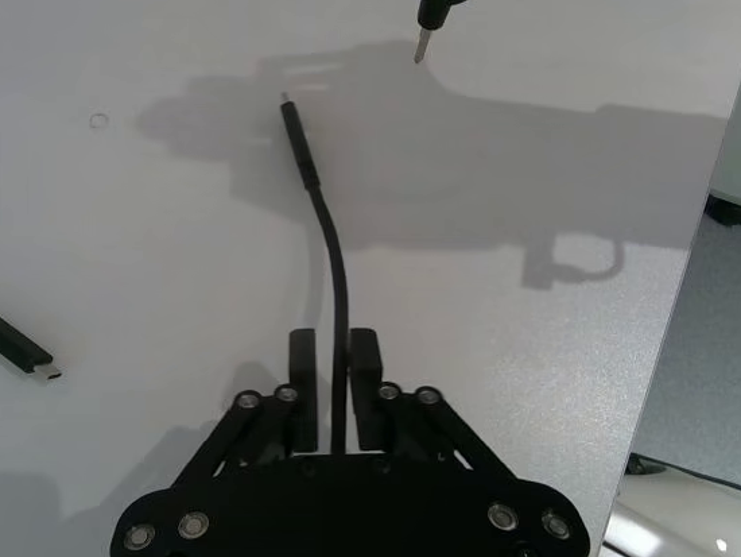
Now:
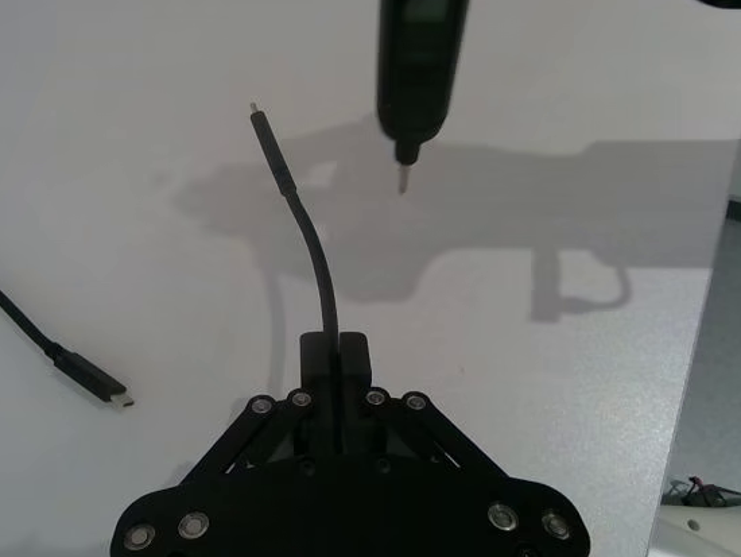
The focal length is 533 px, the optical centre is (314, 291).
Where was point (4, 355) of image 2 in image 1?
out of view
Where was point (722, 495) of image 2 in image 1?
[642, 463]
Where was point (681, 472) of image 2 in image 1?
hidden
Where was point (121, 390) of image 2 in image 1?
[47, 360]
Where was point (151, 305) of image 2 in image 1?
[86, 262]
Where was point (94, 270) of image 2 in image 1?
[19, 218]
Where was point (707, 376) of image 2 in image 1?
hidden
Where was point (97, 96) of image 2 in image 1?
[28, 11]
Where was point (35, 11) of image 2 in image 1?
out of view
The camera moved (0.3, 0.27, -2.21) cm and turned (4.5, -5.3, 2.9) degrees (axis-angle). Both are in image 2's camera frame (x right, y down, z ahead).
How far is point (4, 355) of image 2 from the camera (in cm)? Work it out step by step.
In image 1: out of view, so can't triangulate
Estimated depth: about 21.6 cm
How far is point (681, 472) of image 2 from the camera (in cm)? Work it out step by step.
In image 1: hidden, so can't triangulate
Estimated depth: about 105.4 cm
